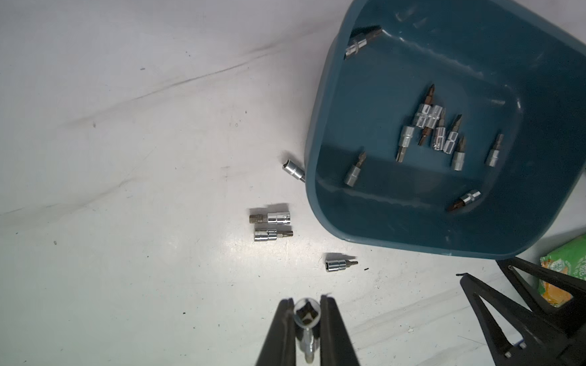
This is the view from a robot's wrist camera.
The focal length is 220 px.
Prompt: how far away is the point at (x=505, y=18) from the camera in this shot
I need it in m. Tell me briefly.
Response: Estimated at 0.136 metres.

Prompt: Say the depth of the point at (x=437, y=28). I need it in m. Tell me briefly.
Response: Estimated at 0.167 metres.

Prompt: In this picture, how far from the camera is the point at (x=255, y=216)? I need it in m. Answer in a sentence.
Response: That's 0.210 metres.

Prompt: What's the depth to the point at (x=284, y=36)? I need it in m. Tell me briefly.
Response: Close to 0.169 metres.

Prompt: What's the distance from my viewpoint to the point at (x=80, y=342)? I need it in m. Answer in a sentence.
Response: The camera is 0.223 metres from the point at (x=80, y=342).

Prompt: The point at (x=69, y=292) closer than 0.3 metres to the lens?
Response: yes

